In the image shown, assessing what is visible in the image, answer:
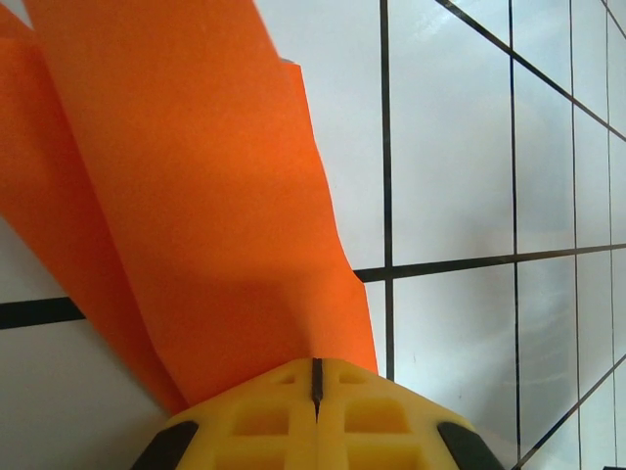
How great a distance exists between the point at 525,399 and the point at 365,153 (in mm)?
161

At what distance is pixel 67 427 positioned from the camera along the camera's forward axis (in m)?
0.064

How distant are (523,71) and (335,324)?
18.1cm

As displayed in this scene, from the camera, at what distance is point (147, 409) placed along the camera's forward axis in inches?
2.84

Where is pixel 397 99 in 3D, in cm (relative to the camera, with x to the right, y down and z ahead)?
(2.8, -4.5, 12.5)

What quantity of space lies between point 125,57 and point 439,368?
0.437 ft

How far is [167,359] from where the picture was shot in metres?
0.071

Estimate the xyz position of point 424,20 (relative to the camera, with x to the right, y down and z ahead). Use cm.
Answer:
(4.0, -7.7, 13.6)

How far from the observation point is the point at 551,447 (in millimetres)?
216

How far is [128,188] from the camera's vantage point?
65 mm

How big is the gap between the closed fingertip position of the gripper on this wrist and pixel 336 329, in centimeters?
1.3

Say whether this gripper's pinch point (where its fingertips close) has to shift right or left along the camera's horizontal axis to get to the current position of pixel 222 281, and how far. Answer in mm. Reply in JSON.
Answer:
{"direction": "left", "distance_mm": 19}

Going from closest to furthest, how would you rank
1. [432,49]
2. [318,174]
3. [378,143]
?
[318,174] < [378,143] < [432,49]

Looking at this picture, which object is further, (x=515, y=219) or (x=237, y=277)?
(x=515, y=219)

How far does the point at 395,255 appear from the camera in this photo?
0.404 feet

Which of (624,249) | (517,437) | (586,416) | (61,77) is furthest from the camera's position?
(624,249)

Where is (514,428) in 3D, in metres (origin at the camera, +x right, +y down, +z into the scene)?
(0.097, 0.091, 0.183)

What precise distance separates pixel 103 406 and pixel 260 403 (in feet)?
0.090

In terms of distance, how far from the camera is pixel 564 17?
0.800 feet

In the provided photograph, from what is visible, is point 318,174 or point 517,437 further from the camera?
point 517,437

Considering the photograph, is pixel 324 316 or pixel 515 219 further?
pixel 515 219

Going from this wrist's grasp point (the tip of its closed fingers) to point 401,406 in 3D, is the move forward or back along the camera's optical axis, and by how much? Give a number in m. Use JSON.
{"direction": "back", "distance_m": 0.025}

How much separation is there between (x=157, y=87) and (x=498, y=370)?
0.176 metres

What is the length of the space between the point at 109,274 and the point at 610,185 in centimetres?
38.6

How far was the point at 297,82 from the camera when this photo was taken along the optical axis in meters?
0.096

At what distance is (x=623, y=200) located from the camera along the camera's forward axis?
13.97 inches

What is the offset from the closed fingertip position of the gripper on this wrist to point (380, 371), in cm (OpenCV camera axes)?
(2.0, 0.7, 2.4)
